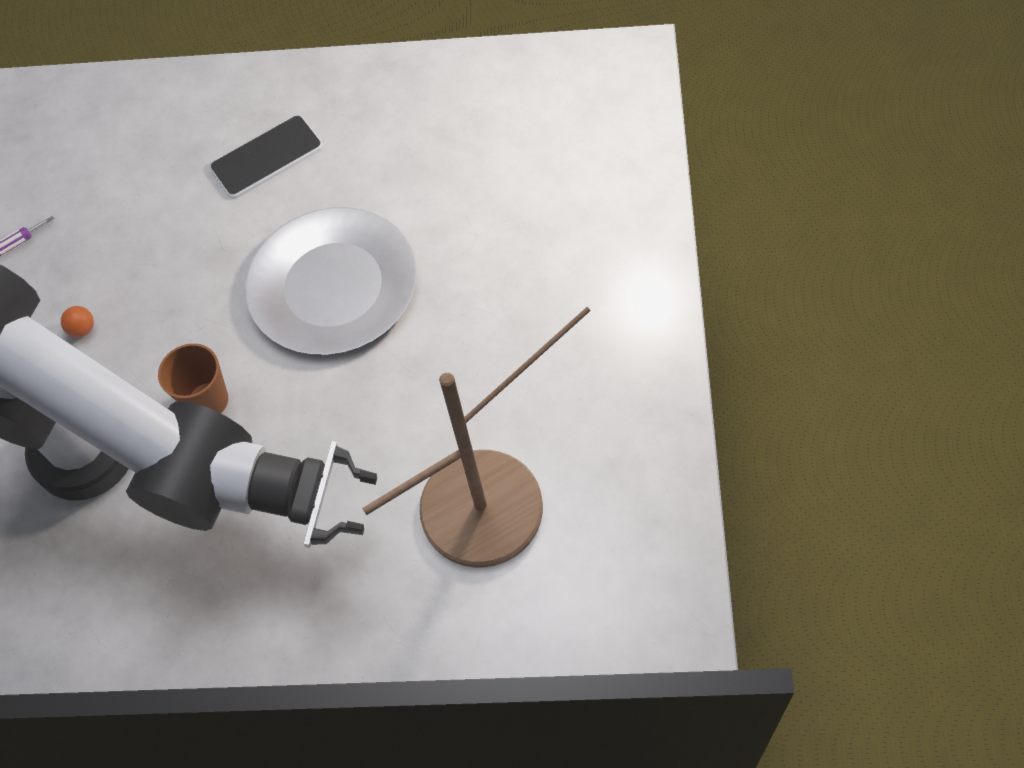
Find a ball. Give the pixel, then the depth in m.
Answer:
(77, 321), 1.546 m

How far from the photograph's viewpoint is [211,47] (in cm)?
299.4

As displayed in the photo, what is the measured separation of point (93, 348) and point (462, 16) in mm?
1687

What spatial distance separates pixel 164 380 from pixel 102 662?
32.6 centimetres

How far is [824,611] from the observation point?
2249 mm

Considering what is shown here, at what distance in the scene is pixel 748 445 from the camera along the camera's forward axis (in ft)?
7.91

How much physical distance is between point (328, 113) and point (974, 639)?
4.715ft

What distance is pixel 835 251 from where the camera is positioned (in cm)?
259.5

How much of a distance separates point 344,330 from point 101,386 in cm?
37.2

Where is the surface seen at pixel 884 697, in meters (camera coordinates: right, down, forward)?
(0.649, 0.546, 2.171)

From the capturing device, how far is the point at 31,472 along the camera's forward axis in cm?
145.7

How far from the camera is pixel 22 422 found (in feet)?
4.24

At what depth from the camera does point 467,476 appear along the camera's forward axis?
1.33 m

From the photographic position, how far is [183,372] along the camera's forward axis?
1.50m

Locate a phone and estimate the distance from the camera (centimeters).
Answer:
[266,156], 167.7 centimeters

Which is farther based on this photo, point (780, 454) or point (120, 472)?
point (780, 454)

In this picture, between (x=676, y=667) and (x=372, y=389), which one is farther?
(x=372, y=389)

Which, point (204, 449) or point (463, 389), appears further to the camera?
point (463, 389)

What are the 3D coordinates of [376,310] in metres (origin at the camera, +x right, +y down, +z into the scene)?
(-0.169, -0.092, 1.552)
